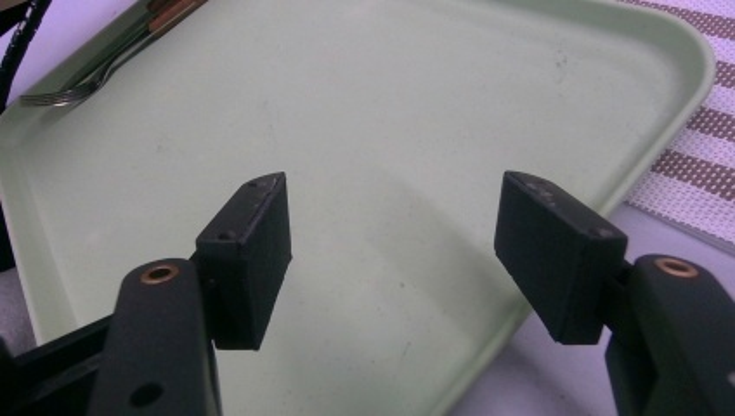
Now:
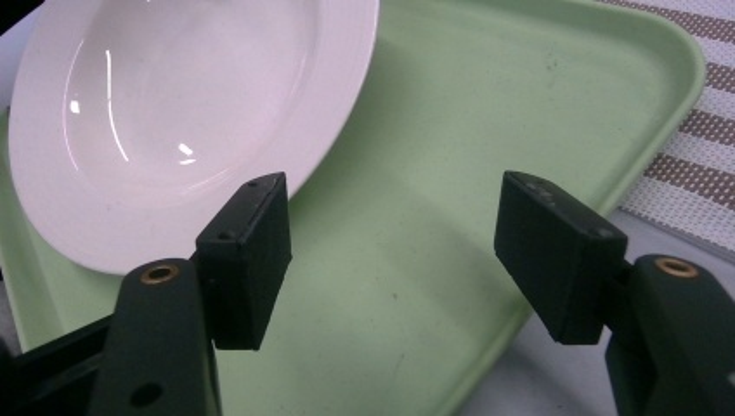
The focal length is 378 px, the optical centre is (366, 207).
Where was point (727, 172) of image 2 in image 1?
[733, 168]
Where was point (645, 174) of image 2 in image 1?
[652, 169]
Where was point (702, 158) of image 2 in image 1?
[710, 155]
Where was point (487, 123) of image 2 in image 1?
[496, 118]
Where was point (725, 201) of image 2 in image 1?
[731, 198]
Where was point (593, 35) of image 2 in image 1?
[603, 33]
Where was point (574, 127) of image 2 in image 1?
[582, 123]
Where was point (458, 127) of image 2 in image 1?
[467, 121]
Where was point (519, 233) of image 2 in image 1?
on the gripper
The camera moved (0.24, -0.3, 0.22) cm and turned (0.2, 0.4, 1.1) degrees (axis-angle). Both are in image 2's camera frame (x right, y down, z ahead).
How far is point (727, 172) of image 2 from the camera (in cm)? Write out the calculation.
In image 1: (733, 168)
Lens distortion: small
Corrected for the turn = (733, 168) rotated by (-0.2, -0.4, -1.1) degrees = (727, 163)
Parallax in y = 163 - 172 = -9 px, too small to triangulate
Estimated depth ≈ 11.9 cm
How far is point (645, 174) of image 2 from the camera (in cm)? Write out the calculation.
In image 1: (652, 169)
Lens distortion: small
Corrected for the turn = (652, 169) rotated by (-0.2, -0.4, -1.1) degrees = (647, 165)
Parallax in y = 165 - 174 = -9 px, too small to triangulate
Estimated depth ≈ 12.7 cm
